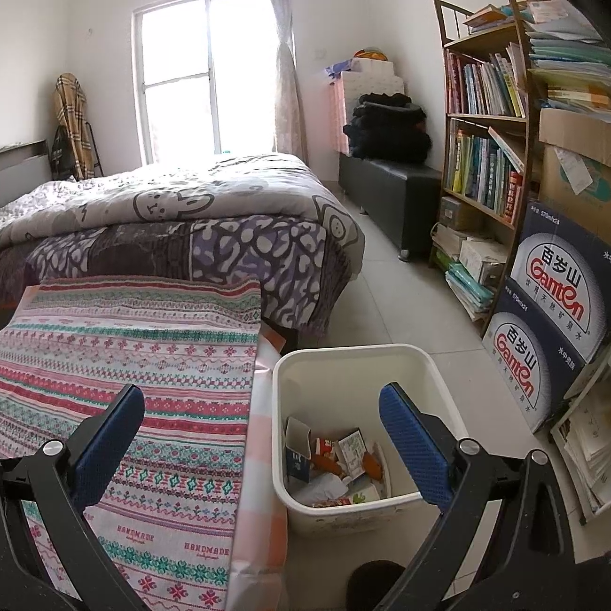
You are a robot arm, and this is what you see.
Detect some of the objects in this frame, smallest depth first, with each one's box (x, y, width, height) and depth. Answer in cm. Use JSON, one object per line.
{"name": "white plastic bin", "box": [272, 344, 196, 192], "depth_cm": 41.1}
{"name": "paper stack", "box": [445, 263, 49, 59], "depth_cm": 71.0}
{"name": "brown cardboard box", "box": [439, 196, 45, 35], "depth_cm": 86.2}
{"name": "black leather bench", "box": [339, 154, 102, 107], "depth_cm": 103.2}
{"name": "black folded clothing", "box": [352, 102, 75, 26], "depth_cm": 134.1}
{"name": "black folded clothing", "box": [359, 93, 53, 14], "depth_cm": 135.1}
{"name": "black folded clothing", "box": [343, 125, 89, 39], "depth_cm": 136.2}
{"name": "window curtain", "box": [271, 0, 36, 163], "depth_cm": 202.8}

